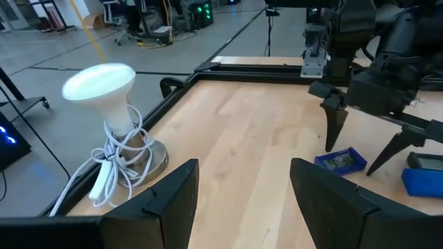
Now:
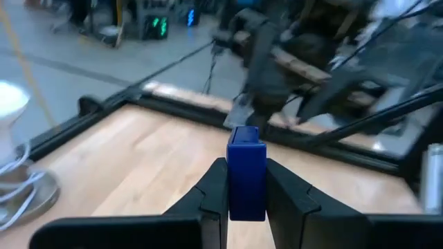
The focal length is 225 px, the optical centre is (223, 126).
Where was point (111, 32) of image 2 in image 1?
[162, 30]
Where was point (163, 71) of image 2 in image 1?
[216, 55]
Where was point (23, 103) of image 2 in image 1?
[133, 75]
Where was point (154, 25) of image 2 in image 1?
[199, 13]
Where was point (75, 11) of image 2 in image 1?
[131, 21]
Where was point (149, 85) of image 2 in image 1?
[215, 60]
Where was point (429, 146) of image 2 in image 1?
out of view
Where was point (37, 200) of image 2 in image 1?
[154, 163]
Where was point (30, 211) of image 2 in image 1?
[153, 170]
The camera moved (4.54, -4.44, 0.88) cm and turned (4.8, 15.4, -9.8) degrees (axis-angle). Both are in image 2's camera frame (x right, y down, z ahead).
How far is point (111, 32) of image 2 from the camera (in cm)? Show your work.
In image 1: (162, 30)
Lens distortion: small
Without the rotation = (162, 30) rotated by (-4.8, -15.4, 9.8) degrees = (112, 28)
Parallax in y = 28 - 32 = -4 px, too small to triangulate
Depth ~ 370.4 cm
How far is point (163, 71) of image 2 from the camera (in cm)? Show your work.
In image 1: (216, 55)
Lens distortion: small
Without the rotation = (216, 55) rotated by (-4.8, -15.4, 9.8) degrees = (166, 68)
Parallax in x = 166 - 163 = 3 px, too small to triangulate
Depth ~ 315.4 cm
